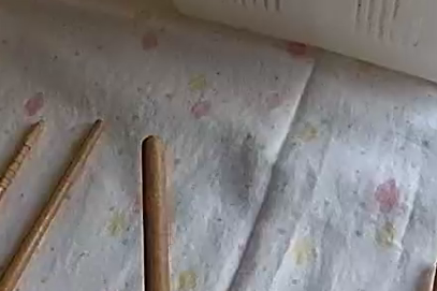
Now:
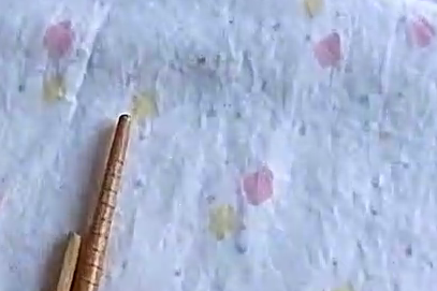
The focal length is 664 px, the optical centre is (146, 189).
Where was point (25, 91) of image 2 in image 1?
[362, 236]
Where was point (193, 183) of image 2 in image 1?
out of view
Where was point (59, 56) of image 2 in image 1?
[388, 209]
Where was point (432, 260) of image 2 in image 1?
out of view
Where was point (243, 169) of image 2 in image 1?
out of view
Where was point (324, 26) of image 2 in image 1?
out of view
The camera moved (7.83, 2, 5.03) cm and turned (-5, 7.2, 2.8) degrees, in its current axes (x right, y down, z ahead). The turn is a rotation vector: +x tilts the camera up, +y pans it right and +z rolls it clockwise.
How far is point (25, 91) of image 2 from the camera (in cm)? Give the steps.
Match in image 1: (362, 236)
Lens distortion: too large to triangulate
Estimated depth ≈ 17.6 cm
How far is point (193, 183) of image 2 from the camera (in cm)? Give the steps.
Match in image 1: out of view, so can't triangulate
Estimated depth ≈ 16.3 cm
